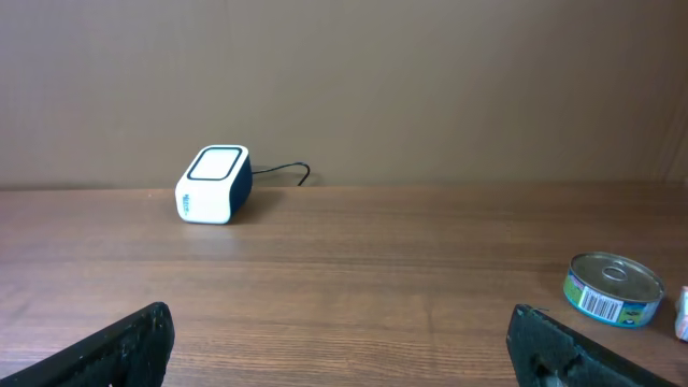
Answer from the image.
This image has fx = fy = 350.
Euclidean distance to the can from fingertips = 35.5 cm
